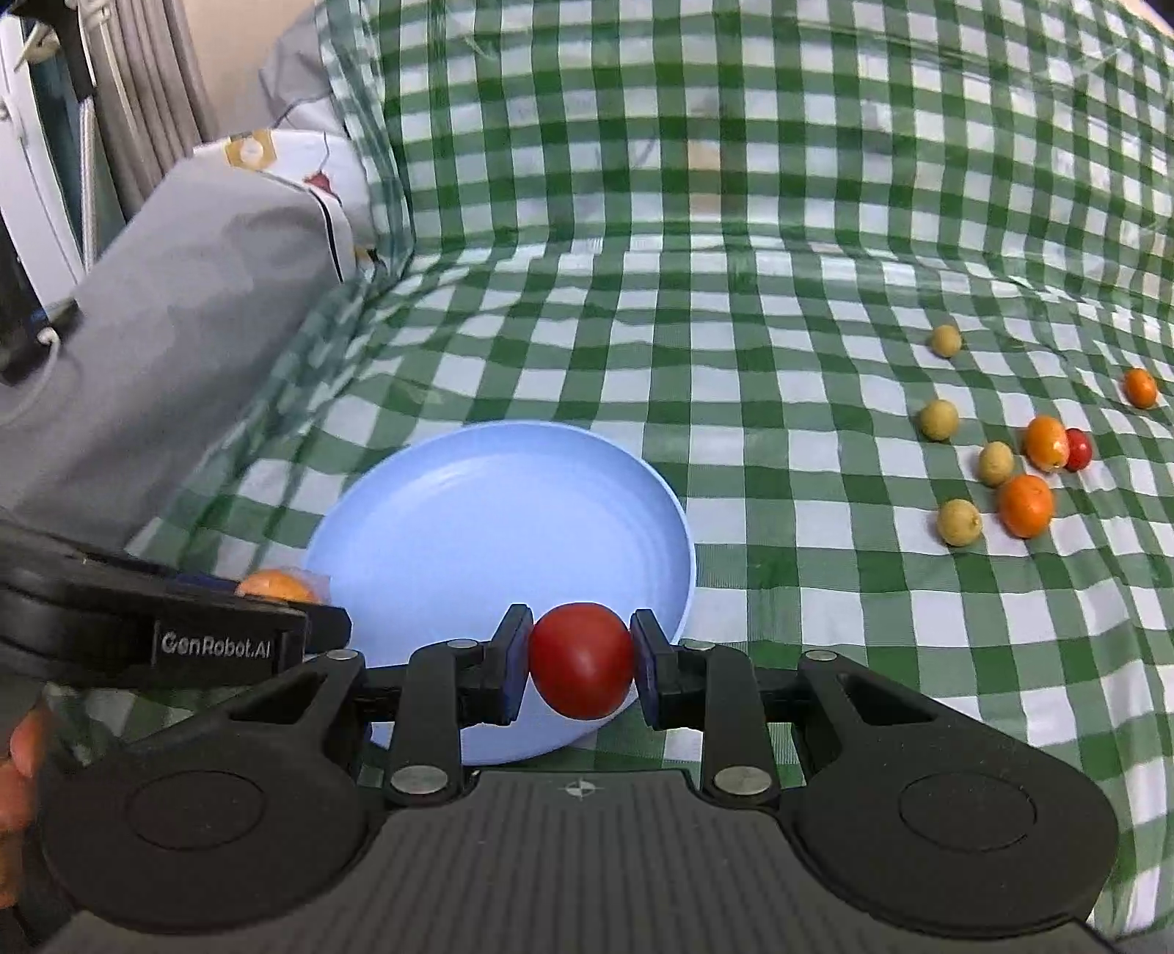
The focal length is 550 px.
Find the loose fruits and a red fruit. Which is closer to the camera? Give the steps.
Loose fruits: pixel (1047, 442), depth ≈ 27.0 cm
Red fruit: pixel (582, 659), depth ≈ 12.2 cm
Compare the depths: 12.2 < 27.0
Closer: red fruit
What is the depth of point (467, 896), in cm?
3.9
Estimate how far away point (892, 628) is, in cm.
22.8
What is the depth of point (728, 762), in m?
0.061
